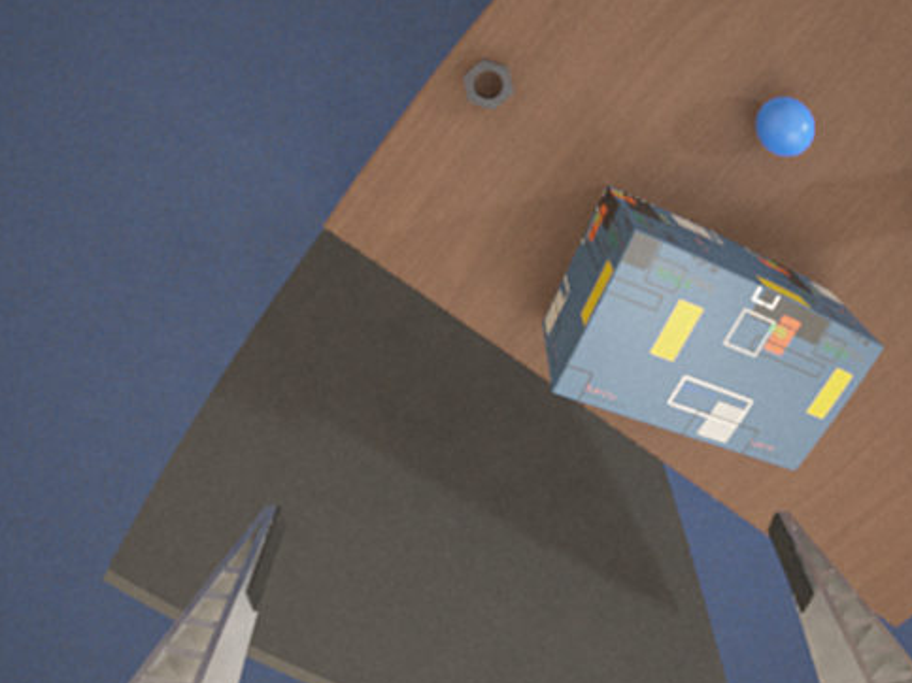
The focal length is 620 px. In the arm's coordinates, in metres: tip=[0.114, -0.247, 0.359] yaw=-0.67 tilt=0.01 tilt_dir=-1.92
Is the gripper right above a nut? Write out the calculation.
Nut: pixel (497, 97)
Where the gripper would land: (507, 176)
Gap right in the picture ≈ -0.007 m
Gap up in the picture ≈ 0.049 m
Picture right, in the arm's axes = (cos(yaw), sin(yaw)) = (cos(-0.67), sin(-0.67)) = (0.784, -0.621)
Picture up, in the arm's axes = (-sin(yaw), cos(yaw)) = (0.621, 0.784)
Move = gap right * picture right + gap up * picture up = -0.007 * (0.784, -0.621) + 0.049 * (0.621, 0.784) = (0.025, 0.043) m
Goal = tip + move = (0.114, -0.247) + (0.025, 0.043) = (0.139, -0.204) m
Length of the move = sqrt(0.025^2 + 0.043^2) = 0.050 m
Lined up (within 0.02 m)? 0.050 >= 0.02, so no
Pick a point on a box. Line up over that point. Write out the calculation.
Box: pixel (701, 334)
Where the gripper would land: (507, 176)
Gap right in the picture ≈ 0.105 m
Gap up in the picture ≈ -0.061 m
Picture right, in the arm's axes = (cos(yaw), sin(yaw)) = (cos(-0.67), sin(-0.67)) = (0.784, -0.621)
Picture up, in the arm's axes = (-sin(yaw), cos(yaw)) = (0.621, 0.784)
Move = gap right * picture right + gap up * picture up = 0.105 * (0.784, -0.621) + (-0.061) * (0.621, 0.784) = (0.044, -0.113) m
Goal = tip + move = (0.114, -0.247) + (0.044, -0.113) = (0.158, -0.360) m
Length of the move = sqrt(0.044^2 + (-0.113)^2) = 0.121 m
Lined up already (within 0.02 m)? 0.121 >= 0.02, so no
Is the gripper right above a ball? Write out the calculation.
Ball: pixel (784, 127)
Where the gripper would land: (507, 176)
Gap right in the picture ≈ 0.156 m
Gap up in the picture ≈ 0.048 m
Picture right, in the arm's axes = (cos(yaw), sin(yaw)) = (cos(-0.67), sin(-0.67)) = (0.784, -0.621)
Picture up, in the arm's axes = (-sin(yaw), cos(yaw)) = (0.621, 0.784)
Move = gap right * picture right + gap up * picture up = 0.156 * (0.784, -0.621) + 0.048 * (0.621, 0.784) = (0.152, -0.059) m
Goal = tip + move = (0.114, -0.247) + (0.152, -0.059) = (0.266, -0.306) m
Length of the move = sqrt(0.152^2 + (-0.059)^2) = 0.163 m
Lined up (within 0.02 m)? 0.163 >= 0.02, so no
